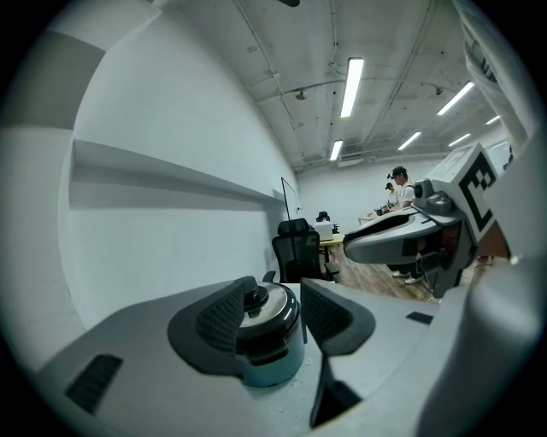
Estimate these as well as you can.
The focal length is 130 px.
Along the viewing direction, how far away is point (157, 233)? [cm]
~44.5 cm.
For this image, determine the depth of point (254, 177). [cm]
~116.7 cm.
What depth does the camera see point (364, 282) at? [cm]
~160.1 cm.
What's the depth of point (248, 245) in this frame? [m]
~1.150 m.
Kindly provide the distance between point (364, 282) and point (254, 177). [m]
~2.145 m.
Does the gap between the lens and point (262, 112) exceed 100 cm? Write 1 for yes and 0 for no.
1
